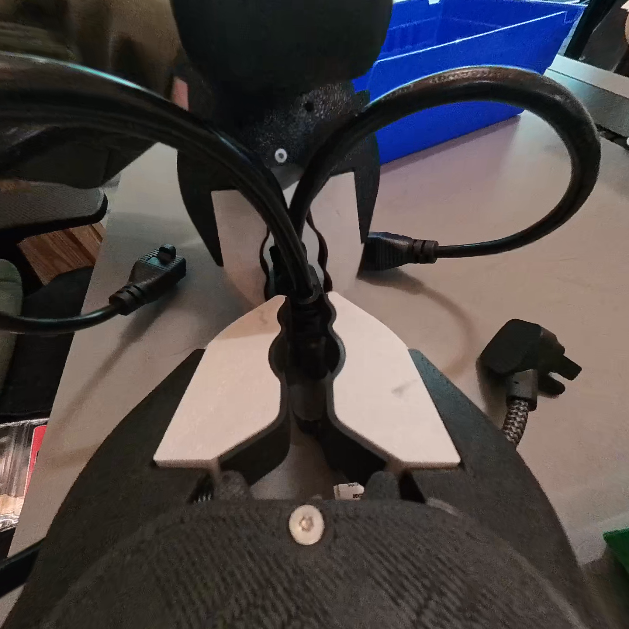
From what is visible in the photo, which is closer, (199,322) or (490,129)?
(199,322)

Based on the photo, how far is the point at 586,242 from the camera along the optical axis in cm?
26.1

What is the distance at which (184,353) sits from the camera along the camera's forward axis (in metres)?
0.21

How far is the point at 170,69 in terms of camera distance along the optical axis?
166 mm

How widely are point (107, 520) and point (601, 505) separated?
0.21 meters

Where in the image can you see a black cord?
(67, 89)

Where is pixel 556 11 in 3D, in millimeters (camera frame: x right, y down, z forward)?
(272, -343, 349)

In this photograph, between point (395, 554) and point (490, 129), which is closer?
point (395, 554)

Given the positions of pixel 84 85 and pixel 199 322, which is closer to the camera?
pixel 84 85

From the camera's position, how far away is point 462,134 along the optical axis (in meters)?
0.39

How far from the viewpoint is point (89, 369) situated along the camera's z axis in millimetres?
208

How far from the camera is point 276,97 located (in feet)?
0.42

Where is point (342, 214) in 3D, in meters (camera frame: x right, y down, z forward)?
(0.015, -0.055, 0.164)

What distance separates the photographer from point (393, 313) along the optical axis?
226mm

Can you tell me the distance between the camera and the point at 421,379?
0.09 m

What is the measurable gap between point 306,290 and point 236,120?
81mm

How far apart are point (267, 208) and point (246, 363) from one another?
0.166 ft

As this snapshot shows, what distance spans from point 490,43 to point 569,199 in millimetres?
304
